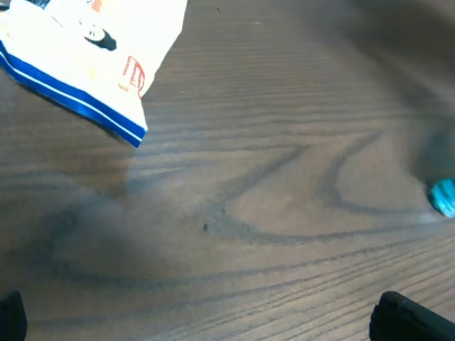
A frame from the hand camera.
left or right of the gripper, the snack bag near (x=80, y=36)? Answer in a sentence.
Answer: That's left.
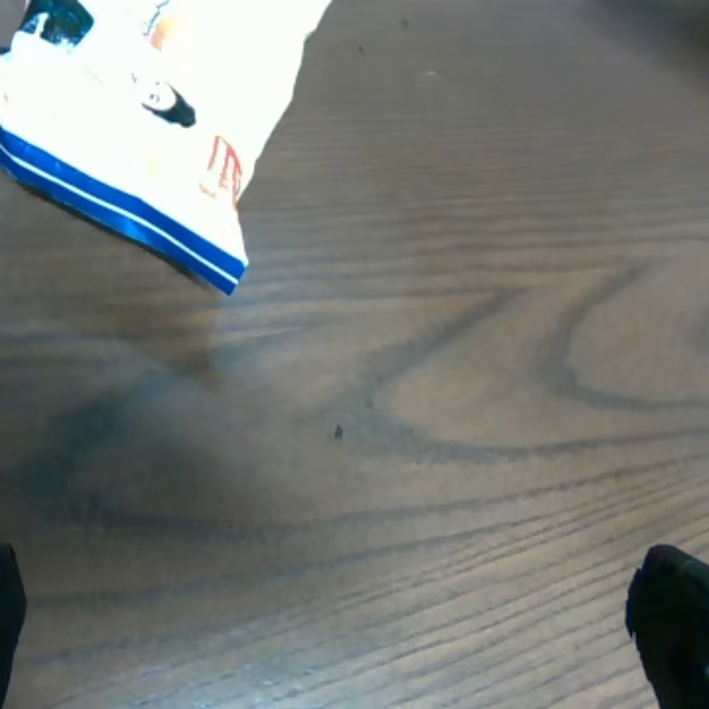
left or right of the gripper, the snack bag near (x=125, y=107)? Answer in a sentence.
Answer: That's left.
